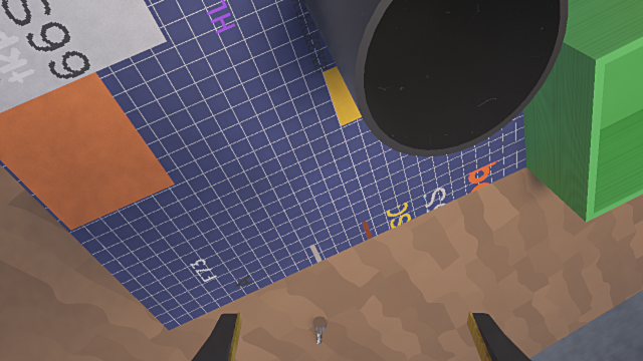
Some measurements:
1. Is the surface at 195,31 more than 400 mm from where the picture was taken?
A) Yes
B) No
B
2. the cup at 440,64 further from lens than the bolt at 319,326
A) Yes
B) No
B
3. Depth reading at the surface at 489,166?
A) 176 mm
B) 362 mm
B
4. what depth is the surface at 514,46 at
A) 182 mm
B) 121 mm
A
